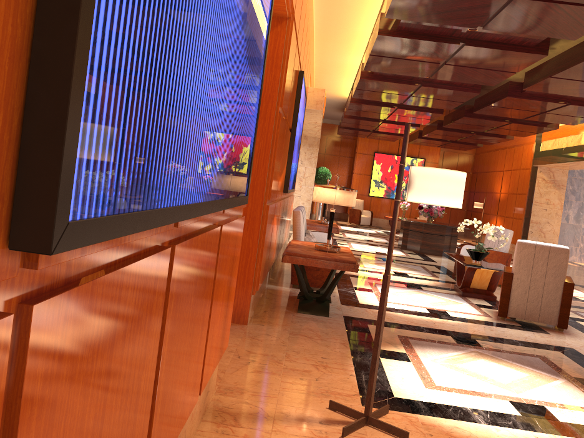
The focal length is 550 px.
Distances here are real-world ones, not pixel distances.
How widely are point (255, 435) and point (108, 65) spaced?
92.7 inches

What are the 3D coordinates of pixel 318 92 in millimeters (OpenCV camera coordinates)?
(518, -2472, 10730)

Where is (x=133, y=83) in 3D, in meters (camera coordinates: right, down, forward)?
(-0.26, -0.23, 0.91)

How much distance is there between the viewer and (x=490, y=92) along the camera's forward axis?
10.8 m

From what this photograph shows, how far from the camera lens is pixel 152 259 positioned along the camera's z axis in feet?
4.49

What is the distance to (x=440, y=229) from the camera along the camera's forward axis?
42.7 feet

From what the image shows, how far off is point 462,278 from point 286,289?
307 centimetres

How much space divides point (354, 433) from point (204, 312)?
4.06 feet

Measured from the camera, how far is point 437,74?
28.8 feet

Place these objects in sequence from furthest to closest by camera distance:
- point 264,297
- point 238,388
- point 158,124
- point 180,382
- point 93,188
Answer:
1. point 264,297
2. point 238,388
3. point 180,382
4. point 158,124
5. point 93,188

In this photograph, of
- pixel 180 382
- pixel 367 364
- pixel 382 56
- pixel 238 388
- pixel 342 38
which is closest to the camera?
pixel 180 382

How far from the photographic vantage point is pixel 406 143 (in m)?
2.96

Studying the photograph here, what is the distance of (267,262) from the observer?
5.49m

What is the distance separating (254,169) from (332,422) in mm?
2311

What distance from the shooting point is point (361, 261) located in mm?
10110

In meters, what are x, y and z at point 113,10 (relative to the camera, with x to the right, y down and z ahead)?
(-0.26, -0.30, 0.79)

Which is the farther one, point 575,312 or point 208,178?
point 575,312

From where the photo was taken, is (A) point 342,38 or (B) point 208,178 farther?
(A) point 342,38

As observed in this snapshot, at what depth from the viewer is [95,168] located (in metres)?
0.81

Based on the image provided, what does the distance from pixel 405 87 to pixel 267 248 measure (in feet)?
19.8

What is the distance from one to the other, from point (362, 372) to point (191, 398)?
1.98 meters

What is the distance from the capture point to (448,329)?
5614 mm

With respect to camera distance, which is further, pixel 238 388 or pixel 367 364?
pixel 367 364
